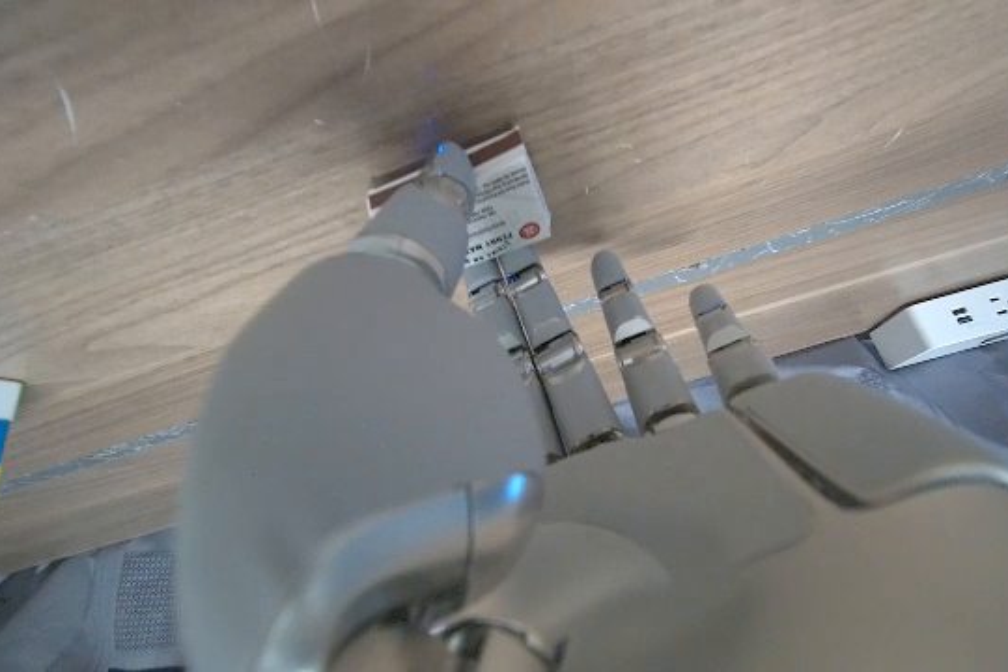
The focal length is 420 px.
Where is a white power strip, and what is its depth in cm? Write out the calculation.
Pixel: (984, 312)
Endpoints: (967, 288), (983, 343)
Size in pixels = √((983 - 967)² + (343 - 288)²) = 57 px
Actual size ≈ 5.2 cm
Depth = focal length × actual size / size in pixels = 420 × 5.2 / 57 = 38.3 cm
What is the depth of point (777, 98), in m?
0.146
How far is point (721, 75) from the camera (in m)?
0.133
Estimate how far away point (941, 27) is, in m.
0.136
